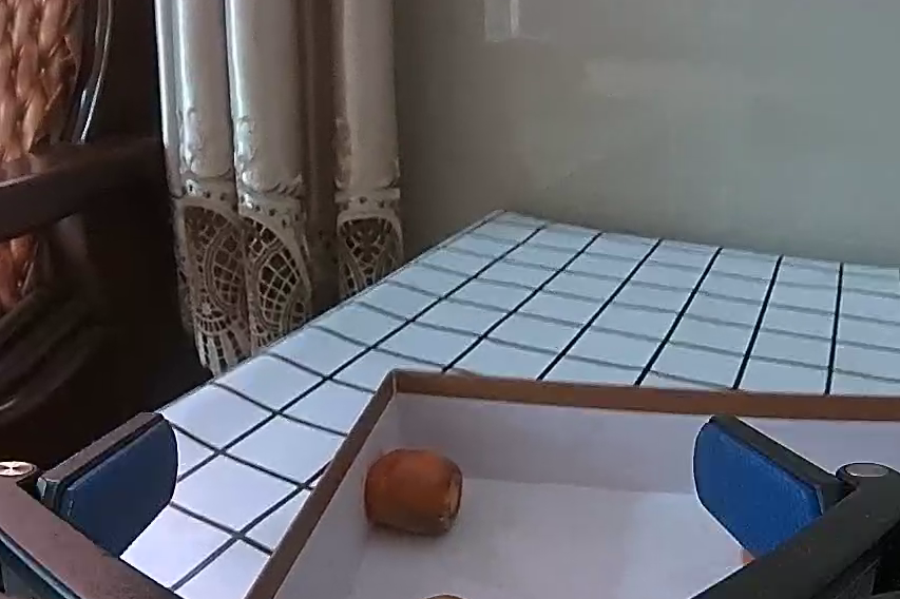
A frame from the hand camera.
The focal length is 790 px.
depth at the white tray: 265 mm
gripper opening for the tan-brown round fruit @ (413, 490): 33 mm
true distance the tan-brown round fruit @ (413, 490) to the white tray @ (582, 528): 63 mm
